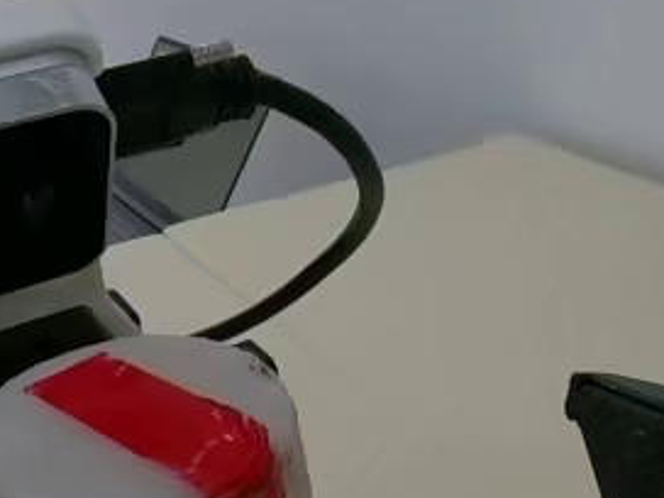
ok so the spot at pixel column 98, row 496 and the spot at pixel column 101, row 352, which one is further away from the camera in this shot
The spot at pixel column 101, row 352.
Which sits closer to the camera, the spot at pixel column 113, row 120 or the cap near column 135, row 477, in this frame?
The cap near column 135, row 477.
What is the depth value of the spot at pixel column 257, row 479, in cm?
9.2 centimetres.
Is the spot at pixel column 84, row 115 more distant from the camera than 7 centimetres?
Yes.
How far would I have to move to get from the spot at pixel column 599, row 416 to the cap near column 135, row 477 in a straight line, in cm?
4.8 centimetres.
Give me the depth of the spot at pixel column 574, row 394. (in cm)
10.8 centimetres.
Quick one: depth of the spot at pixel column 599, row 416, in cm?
10.4 centimetres.
